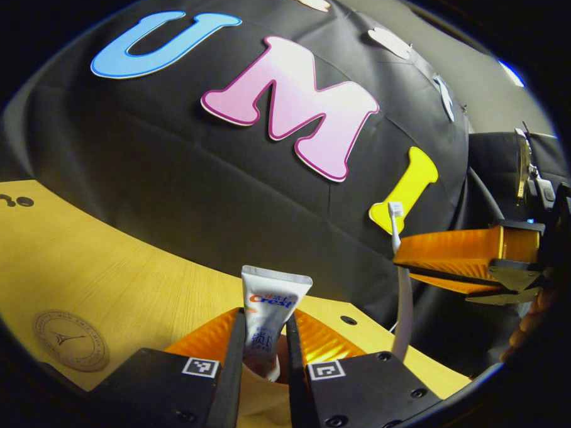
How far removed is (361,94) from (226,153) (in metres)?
0.392

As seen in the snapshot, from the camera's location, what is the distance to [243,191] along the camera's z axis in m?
0.398

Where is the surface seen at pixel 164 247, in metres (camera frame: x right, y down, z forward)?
(-0.283, 0.087, 0.406)

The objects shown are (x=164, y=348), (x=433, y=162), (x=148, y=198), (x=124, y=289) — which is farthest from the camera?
(x=433, y=162)

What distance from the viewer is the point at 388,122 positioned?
18.38 inches

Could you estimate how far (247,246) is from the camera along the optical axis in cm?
44.6

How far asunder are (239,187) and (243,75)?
0.896 ft

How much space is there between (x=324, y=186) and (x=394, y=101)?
0.402 metres

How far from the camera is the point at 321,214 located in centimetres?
47.0

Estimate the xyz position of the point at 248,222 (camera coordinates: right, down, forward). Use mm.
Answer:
(-79, 21, 426)

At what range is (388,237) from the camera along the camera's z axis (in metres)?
0.575

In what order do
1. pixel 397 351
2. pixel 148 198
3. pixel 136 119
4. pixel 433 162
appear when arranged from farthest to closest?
pixel 433 162
pixel 148 198
pixel 136 119
pixel 397 351

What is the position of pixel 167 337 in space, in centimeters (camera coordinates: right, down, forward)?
(-14.3, 17.4, 17.2)

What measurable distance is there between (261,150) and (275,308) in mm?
343

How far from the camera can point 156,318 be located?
19.5 cm

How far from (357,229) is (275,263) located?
0.244 meters

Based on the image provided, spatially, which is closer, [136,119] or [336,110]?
[136,119]

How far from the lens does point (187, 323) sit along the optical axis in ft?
0.730

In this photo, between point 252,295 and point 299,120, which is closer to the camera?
point 252,295

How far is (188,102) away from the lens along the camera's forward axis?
295mm

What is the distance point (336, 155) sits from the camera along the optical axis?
0.438 metres

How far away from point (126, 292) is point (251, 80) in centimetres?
48.3

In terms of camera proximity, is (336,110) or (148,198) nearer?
(148,198)
